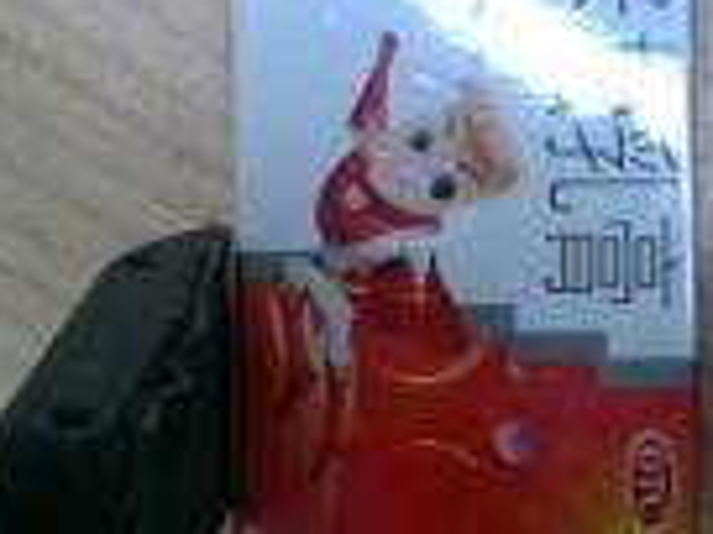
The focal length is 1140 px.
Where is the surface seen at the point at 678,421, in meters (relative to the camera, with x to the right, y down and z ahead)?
(0.025, 0.012, 0.087)

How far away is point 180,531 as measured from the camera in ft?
0.261

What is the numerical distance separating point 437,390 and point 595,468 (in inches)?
0.54

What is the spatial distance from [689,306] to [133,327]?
0.042 m

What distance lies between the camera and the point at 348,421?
0.091 metres

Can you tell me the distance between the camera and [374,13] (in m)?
0.090

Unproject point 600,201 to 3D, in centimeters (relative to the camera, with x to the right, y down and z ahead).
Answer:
(1.9, -0.5, 8.9)

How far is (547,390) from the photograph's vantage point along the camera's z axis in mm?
89

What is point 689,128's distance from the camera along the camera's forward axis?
0.088 metres

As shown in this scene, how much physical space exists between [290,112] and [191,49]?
0.035 meters

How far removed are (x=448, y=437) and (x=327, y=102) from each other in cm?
2.8

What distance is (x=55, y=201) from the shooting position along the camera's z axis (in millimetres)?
124

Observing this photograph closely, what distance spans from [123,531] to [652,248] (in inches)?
1.77

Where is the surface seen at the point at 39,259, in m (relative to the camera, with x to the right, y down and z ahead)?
(-0.034, -0.001, 0.124)

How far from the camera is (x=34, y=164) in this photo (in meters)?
0.124

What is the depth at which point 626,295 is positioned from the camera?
0.289 feet

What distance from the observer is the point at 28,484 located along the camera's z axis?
0.229 ft

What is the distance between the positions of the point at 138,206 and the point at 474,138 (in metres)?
0.047
